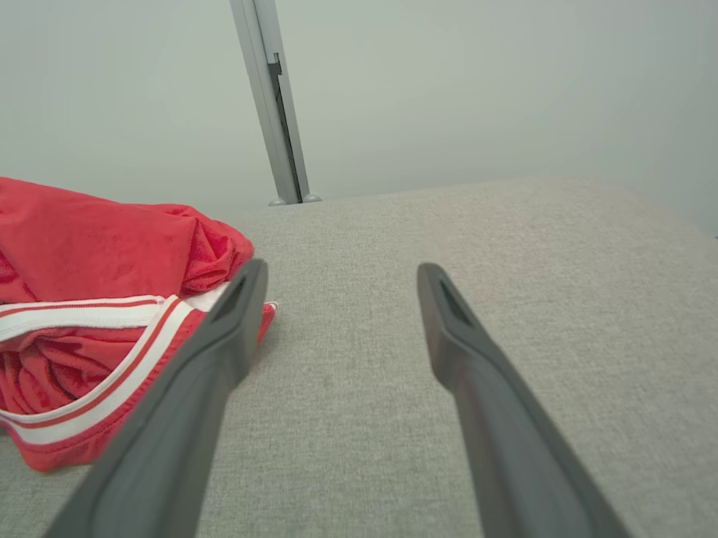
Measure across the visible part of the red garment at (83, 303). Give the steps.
Actual span ≈ 16.4 cm
Edge pixels: (24, 458), (121, 204)
Span in pixels = √((121 - 24)² + (458 - 204)²) = 272 px
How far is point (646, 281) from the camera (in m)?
0.270
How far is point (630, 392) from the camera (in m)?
0.201
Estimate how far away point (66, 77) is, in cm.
65.0
